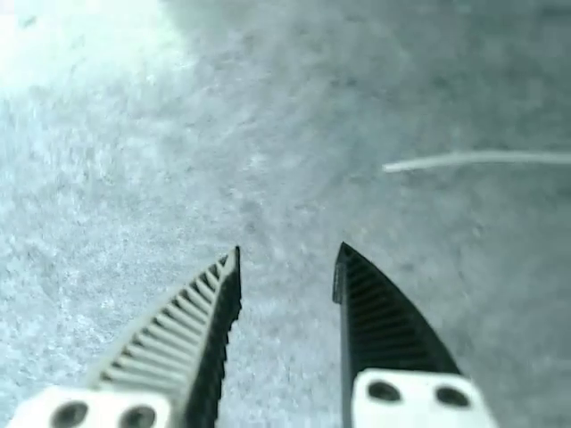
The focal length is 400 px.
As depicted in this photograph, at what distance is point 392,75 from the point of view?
0.16 meters

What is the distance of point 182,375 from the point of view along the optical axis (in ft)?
0.28

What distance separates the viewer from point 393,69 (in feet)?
0.52

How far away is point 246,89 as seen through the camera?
17.0 cm

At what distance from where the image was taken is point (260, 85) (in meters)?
0.17
